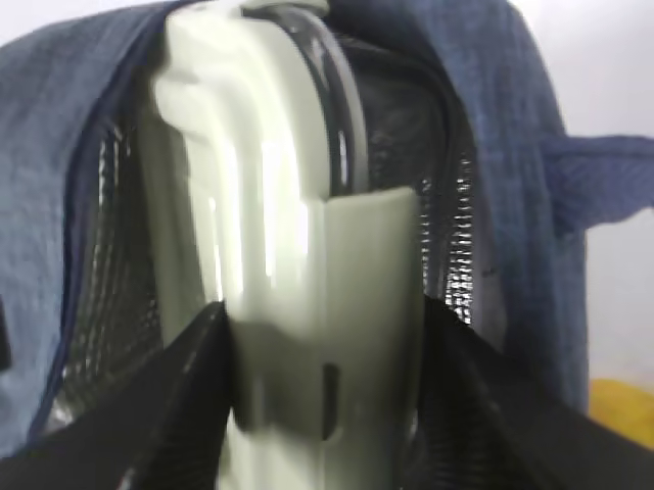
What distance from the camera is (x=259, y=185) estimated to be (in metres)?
0.084

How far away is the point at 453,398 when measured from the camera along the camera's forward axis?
88 millimetres

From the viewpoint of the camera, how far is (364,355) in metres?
0.085

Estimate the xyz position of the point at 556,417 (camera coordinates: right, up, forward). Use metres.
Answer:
(0.032, -0.027, 0.072)

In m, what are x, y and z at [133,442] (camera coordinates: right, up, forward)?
(-0.025, -0.028, 0.065)

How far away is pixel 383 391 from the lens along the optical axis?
0.089 m

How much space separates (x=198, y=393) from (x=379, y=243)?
3.9cm

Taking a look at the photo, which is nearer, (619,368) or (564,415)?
(564,415)

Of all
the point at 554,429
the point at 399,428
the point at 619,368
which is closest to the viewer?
the point at 554,429

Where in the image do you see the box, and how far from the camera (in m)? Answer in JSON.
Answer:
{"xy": [265, 205], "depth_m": 0.084}

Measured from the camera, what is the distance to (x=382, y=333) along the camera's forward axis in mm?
85

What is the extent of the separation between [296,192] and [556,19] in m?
0.370

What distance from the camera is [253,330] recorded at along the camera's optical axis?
3.55 inches

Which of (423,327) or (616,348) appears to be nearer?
(423,327)

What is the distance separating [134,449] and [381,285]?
0.139ft

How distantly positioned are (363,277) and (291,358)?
19mm

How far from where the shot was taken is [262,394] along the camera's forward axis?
93mm

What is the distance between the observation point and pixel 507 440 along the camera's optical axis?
0.065 metres
